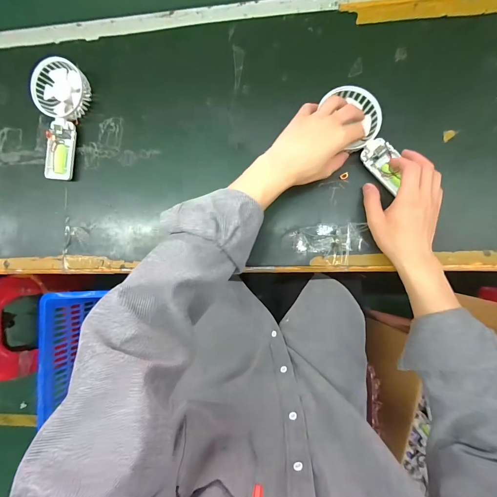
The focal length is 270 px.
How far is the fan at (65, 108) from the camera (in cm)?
45.8
